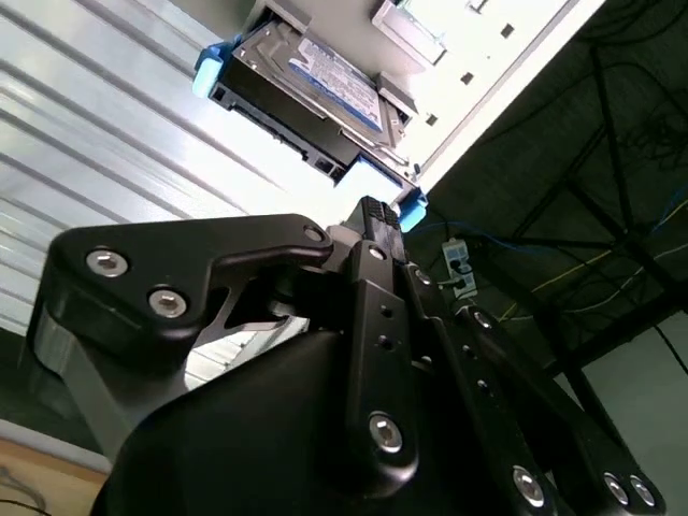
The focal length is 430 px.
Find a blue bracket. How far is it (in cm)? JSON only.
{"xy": [213, 58], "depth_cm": 16.5}
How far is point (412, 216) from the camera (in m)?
0.200
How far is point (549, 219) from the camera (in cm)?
129.3
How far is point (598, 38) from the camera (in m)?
1.039
